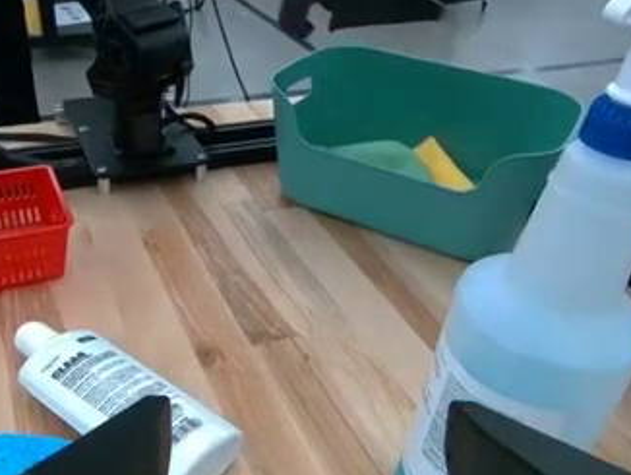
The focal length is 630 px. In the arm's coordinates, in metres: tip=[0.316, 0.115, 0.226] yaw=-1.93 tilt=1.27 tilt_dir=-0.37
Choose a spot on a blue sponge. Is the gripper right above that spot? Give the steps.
Blue sponge: pixel (6, 452)
Spot straight below the gripper: below the image
Offset right in the image ≈ -0.151 m
Offset up in the image ≈ 0.173 m
Image right, in the arm's axes = (cos(yaw), sin(yaw)) = (cos(-1.93), sin(-1.93)) = (-0.352, -0.936)
Image up, in the arm's axes = (-sin(yaw), cos(yaw)) = (0.936, -0.352)
Move = offset right · image right + offset up · image up = -0.151 · (-0.352, -0.936) + 0.173 · (0.936, -0.352) = (0.215, 0.080) m
New position = tip + move = (0.316, 0.115) + (0.215, 0.080) = (0.531, 0.195) m
Length of the move = √(0.215² + 0.080²) = 0.229 m
Lined up (within 0.02 m)? 0.229 ≥ 0.02, so no
